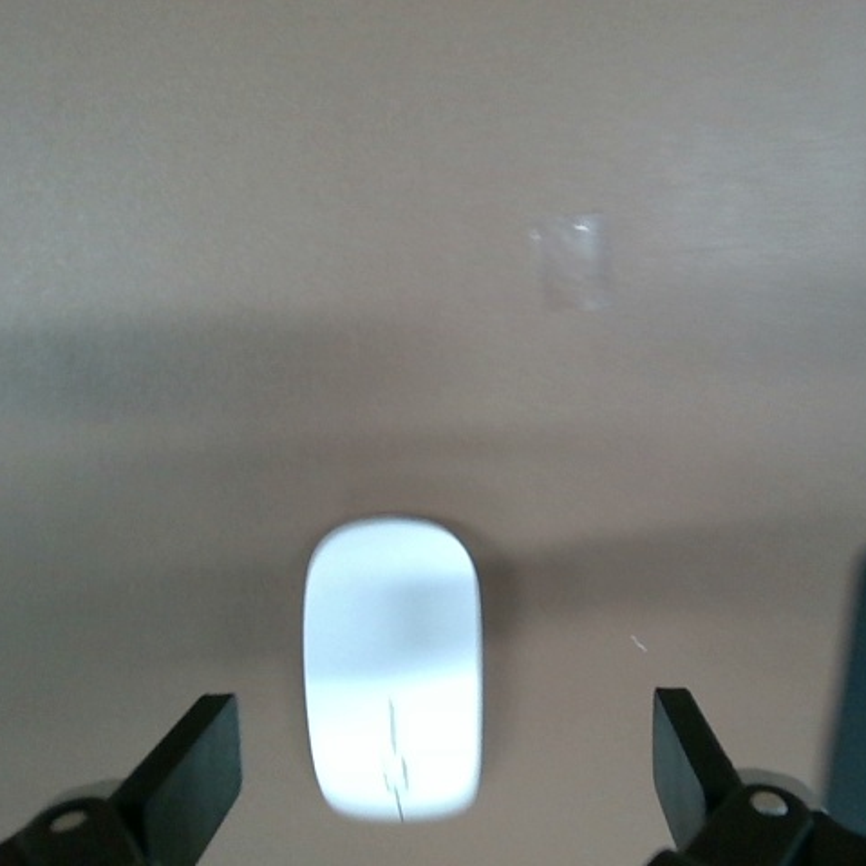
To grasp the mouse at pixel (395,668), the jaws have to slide left.
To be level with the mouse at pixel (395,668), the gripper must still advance 7.9 cm.
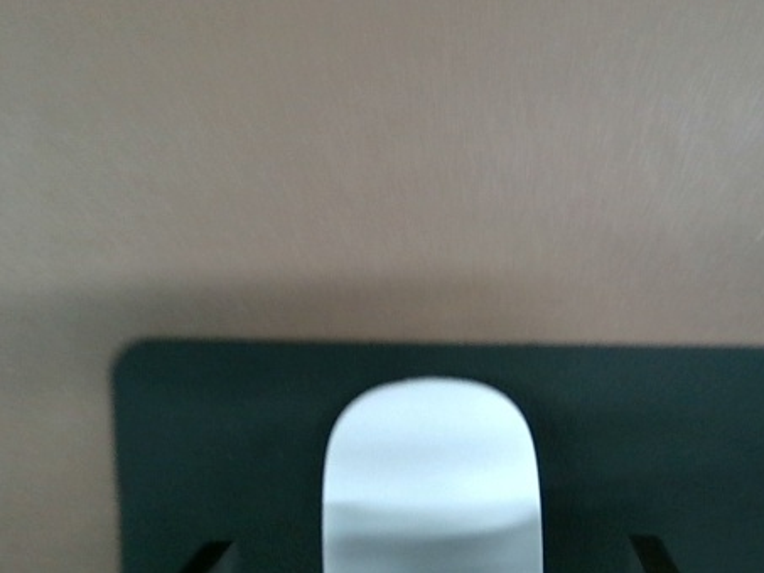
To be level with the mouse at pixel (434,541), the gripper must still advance 0.8 cm.
